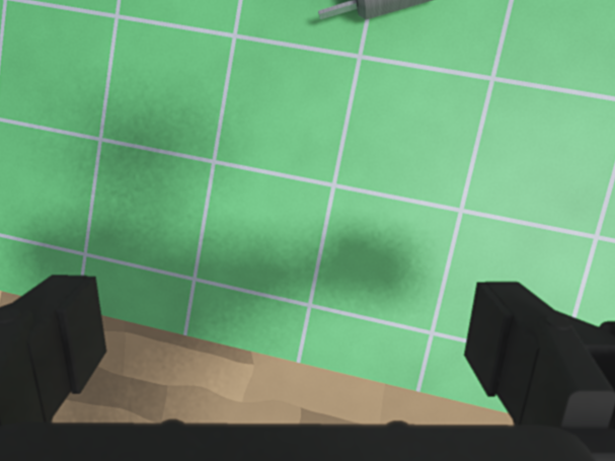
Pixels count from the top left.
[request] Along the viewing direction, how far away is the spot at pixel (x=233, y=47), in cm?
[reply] About 21.0 cm
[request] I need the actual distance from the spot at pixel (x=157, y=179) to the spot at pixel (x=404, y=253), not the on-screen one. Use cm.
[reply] About 12.2 cm
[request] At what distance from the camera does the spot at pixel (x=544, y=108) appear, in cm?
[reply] About 19.7 cm
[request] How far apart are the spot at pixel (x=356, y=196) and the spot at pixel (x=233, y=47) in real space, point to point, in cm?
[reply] About 8.8 cm
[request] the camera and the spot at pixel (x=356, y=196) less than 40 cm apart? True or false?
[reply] True
